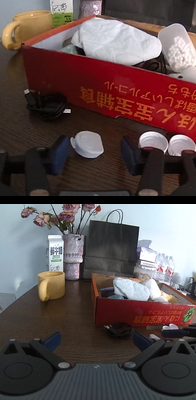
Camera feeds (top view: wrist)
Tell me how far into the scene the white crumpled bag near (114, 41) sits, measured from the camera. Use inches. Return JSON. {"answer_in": 8.9}
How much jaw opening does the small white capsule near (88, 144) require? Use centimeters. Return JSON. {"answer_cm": 2.7}
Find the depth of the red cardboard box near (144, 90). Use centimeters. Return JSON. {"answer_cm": 17.3}
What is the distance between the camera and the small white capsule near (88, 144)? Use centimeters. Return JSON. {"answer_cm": 16.3}
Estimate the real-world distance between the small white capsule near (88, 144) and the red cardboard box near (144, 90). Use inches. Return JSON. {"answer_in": 2.9}
